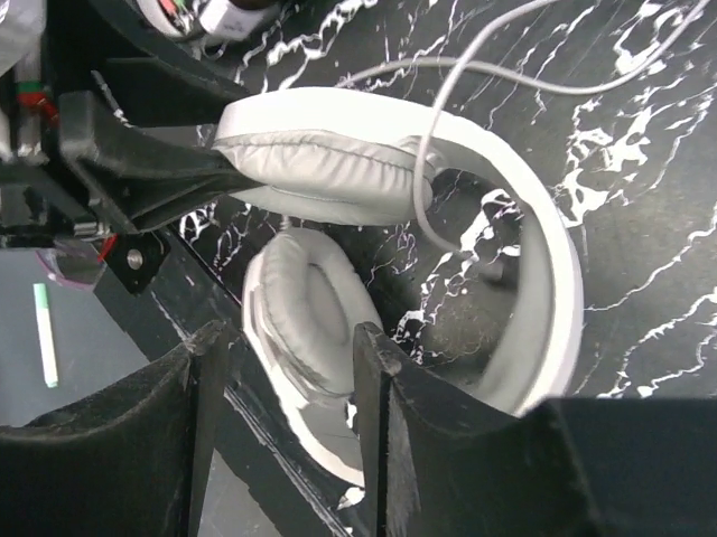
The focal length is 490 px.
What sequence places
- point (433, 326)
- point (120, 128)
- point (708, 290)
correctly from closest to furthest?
point (120, 128), point (708, 290), point (433, 326)

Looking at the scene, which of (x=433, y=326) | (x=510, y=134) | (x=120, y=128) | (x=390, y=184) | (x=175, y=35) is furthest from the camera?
(x=175, y=35)

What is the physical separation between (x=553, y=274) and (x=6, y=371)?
0.67 meters

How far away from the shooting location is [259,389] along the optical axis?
0.42 m

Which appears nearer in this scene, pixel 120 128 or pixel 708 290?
pixel 120 128

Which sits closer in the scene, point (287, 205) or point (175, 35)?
point (287, 205)

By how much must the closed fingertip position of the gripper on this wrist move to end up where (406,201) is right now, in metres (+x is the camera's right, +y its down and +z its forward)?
(0.043, -0.049, 0.073)

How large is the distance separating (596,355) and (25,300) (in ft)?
1.98

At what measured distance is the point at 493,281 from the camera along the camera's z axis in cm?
34.3

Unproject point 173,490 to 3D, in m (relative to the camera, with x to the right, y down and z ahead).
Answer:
(-0.032, 0.038, 0.080)

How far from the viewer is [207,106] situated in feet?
0.78

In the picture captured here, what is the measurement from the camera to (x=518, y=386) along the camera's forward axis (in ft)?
0.61

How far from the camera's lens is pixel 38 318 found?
54.4 cm

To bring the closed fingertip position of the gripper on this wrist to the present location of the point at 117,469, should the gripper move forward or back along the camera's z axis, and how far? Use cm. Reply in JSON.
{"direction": "back", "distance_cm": 9.1}

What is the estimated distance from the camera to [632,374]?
31.4cm

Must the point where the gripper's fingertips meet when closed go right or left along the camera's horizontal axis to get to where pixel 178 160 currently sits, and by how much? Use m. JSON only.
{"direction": "left", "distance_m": 0.054}

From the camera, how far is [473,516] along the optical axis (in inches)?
1.92

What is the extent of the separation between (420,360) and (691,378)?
0.535ft

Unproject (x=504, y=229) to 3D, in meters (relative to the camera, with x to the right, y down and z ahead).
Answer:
(0.098, -0.026, 0.338)

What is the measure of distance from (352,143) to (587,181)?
18.5 cm

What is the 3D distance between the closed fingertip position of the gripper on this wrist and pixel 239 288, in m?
0.29

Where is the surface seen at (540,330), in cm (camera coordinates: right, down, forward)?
(6.7, 2.3, 18.7)

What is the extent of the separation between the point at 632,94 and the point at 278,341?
0.26 meters

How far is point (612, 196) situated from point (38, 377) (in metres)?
0.62

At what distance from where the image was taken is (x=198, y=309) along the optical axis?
44.7cm

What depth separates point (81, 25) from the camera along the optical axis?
17.6cm
